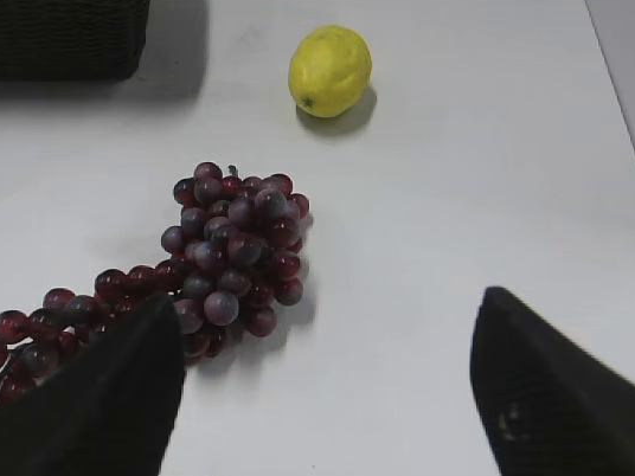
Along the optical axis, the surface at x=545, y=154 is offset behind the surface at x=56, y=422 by 390 mm.
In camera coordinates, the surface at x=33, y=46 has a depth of 424 mm.
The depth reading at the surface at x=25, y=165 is 421 mm.
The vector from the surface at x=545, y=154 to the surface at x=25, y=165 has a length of 395 mm.
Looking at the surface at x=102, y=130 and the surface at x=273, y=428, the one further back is the surface at x=102, y=130.
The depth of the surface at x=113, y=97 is 460 mm.
